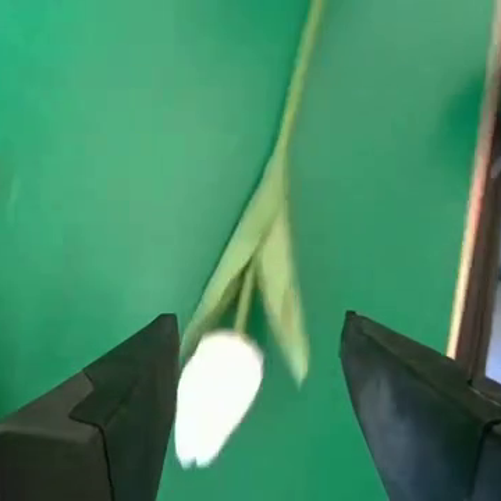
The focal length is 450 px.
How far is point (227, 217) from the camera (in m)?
0.21
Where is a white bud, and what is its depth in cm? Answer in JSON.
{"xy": [216, 390], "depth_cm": 16.7}
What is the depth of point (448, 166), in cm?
25.2
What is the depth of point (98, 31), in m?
0.21
